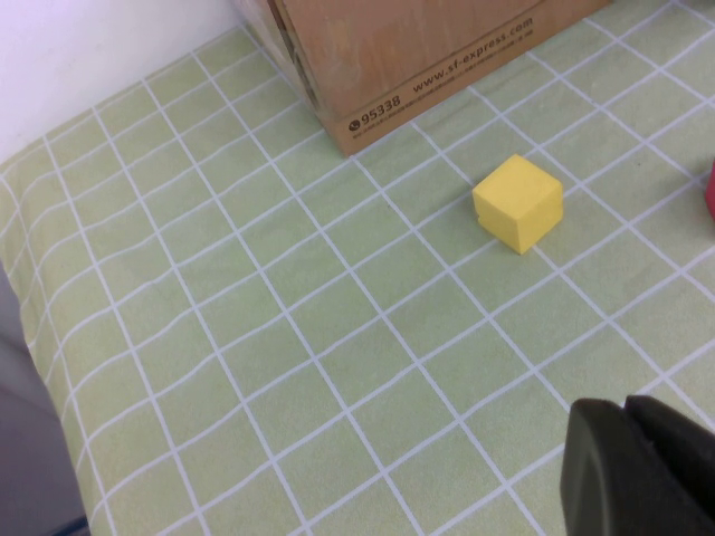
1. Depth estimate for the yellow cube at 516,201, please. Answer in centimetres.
38 centimetres
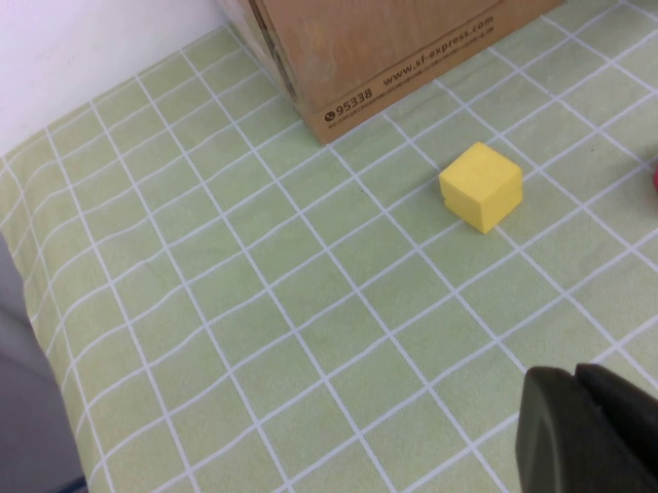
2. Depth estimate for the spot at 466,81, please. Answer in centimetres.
48 centimetres
